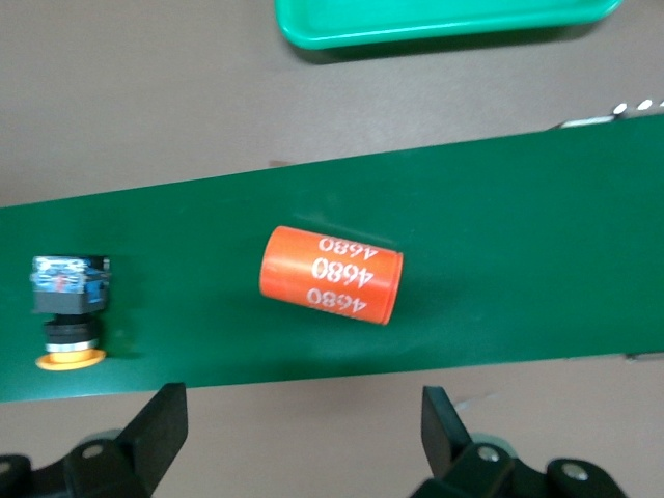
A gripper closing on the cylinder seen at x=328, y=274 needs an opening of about 1.6 inches.
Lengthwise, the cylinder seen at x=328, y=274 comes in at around 2.8 inches.
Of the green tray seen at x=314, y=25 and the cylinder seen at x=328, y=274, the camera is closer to the cylinder.
